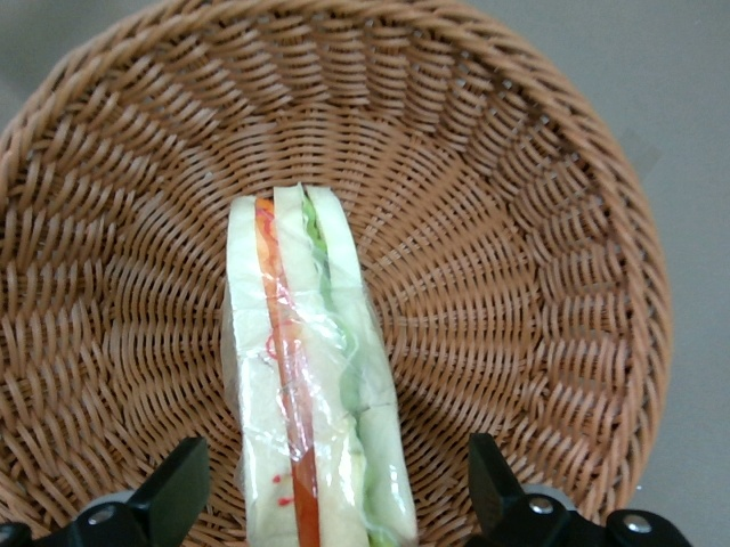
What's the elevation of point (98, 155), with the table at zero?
Around 0.036 meters
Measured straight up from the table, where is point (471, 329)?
Around 0.015 meters
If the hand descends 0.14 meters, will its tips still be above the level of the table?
No
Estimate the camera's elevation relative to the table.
Around 0.234 meters
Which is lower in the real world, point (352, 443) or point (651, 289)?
Point (651, 289)
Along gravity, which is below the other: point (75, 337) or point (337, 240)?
Point (75, 337)
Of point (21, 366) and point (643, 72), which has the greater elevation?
Point (21, 366)
